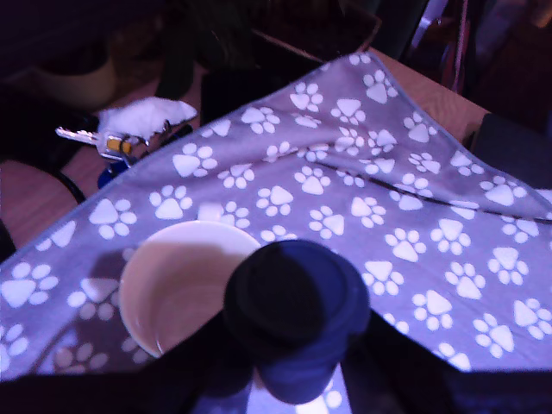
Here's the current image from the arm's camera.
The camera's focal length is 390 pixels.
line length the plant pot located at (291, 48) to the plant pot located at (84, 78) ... 7.9 inches.
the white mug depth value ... 10.3 inches.
